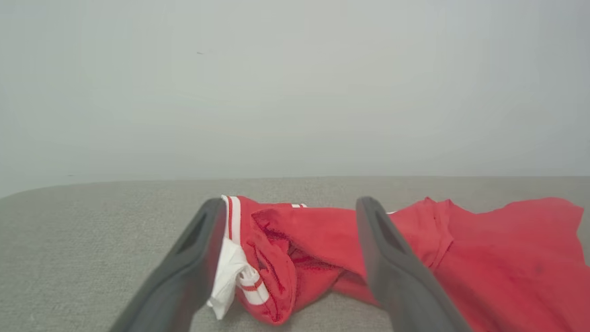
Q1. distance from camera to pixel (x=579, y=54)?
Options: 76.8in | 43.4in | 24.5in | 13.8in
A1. 24.5in

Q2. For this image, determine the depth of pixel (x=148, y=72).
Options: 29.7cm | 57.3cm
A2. 57.3cm

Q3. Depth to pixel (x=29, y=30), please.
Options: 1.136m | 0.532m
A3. 0.532m

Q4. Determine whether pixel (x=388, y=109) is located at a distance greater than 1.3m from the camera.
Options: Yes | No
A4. No

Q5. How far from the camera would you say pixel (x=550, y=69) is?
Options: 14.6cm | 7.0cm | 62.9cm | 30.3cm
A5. 62.9cm

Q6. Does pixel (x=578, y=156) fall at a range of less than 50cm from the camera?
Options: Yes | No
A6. No

